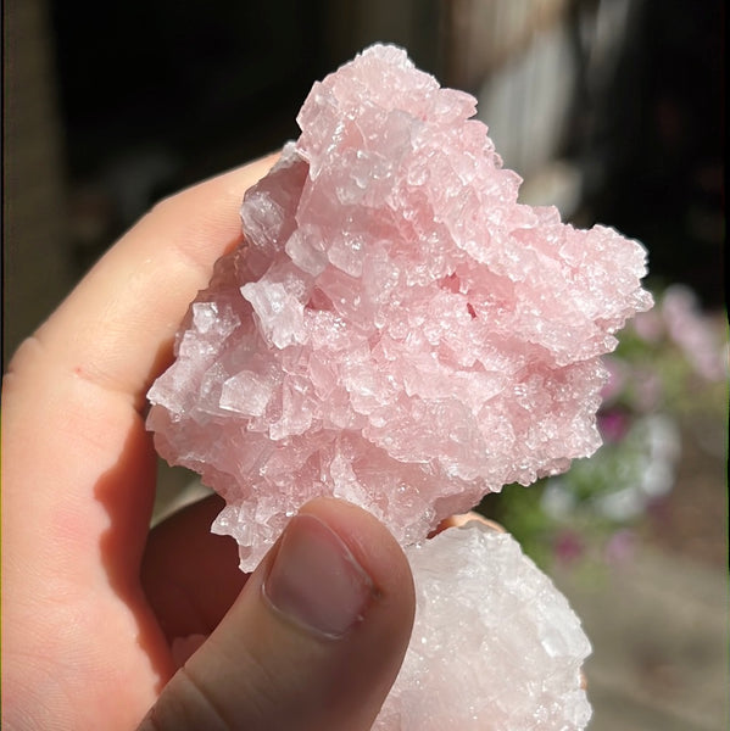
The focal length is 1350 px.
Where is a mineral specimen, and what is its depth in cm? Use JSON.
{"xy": [393, 319], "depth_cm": 21.8}
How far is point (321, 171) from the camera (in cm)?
21.5
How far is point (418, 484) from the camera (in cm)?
21.8
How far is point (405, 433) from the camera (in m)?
0.214
